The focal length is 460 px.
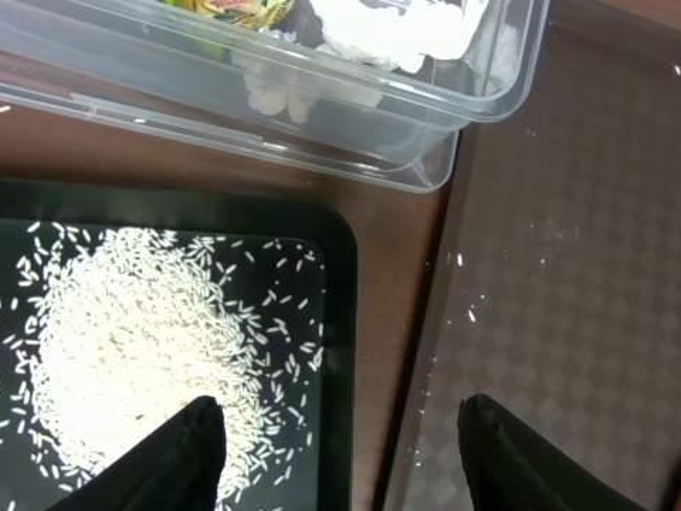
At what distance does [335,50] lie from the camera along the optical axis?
0.792ft

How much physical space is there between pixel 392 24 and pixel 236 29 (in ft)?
0.387

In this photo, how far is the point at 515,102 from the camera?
0.591 ft

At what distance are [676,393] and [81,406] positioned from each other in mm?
334

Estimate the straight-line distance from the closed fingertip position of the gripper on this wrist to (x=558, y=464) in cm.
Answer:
4.5

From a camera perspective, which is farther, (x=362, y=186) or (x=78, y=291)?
(x=362, y=186)

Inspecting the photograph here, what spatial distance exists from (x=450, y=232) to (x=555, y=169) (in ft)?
0.279

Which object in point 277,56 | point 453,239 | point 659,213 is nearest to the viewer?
point 277,56

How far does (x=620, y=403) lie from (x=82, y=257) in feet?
1.025

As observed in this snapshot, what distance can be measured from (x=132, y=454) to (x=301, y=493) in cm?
19.0

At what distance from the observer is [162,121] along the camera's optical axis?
258 mm

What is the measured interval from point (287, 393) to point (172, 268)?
0.293 feet

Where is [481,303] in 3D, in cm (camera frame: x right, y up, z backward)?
(8.2, -2.8, -26.8)

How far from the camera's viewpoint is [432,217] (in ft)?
0.902

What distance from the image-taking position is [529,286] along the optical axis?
0.275 metres

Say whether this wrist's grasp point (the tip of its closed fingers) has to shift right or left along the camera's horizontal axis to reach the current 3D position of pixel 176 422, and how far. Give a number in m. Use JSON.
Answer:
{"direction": "left", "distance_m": 0.026}

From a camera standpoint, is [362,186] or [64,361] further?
[362,186]

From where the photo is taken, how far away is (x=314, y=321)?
9.88 inches

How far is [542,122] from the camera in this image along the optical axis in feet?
0.977

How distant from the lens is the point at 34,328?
227mm

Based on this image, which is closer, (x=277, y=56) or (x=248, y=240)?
(x=277, y=56)

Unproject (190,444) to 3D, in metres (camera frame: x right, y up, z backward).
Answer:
(-0.025, -0.032, -0.076)

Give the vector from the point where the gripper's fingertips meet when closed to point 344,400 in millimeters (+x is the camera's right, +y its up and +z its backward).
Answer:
(3, -40, -140)

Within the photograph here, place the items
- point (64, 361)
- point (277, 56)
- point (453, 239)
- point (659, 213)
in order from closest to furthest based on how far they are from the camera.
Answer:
point (277, 56) < point (64, 361) < point (453, 239) < point (659, 213)

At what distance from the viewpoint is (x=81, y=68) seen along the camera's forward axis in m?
0.250

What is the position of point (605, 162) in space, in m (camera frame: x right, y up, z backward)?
(0.173, 0.061, -0.300)

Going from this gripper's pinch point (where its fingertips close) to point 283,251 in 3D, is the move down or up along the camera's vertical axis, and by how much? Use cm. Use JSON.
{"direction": "up", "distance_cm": 3.6}
